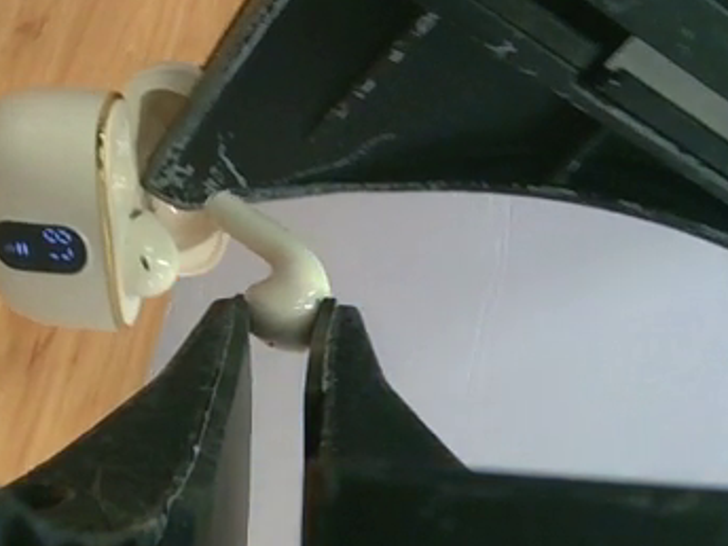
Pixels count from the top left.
I'm wondering how far the spot at (x=386, y=365) is from the spot at (x=714, y=28). Give it in cm. Number only.
51.8

Let me know whether the spot at (x=138, y=420) is farther from the camera than 4 centimeters.
yes

Seen from the camera, which is farther off, the spot at (x=49, y=157) or the spot at (x=386, y=365)?
spot at (x=386, y=365)

